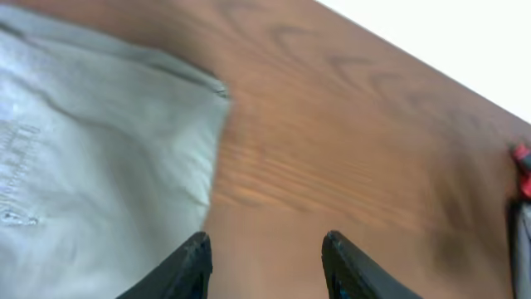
The distance from the fingertips to the cloth at (113, 111) is 23.4 cm.
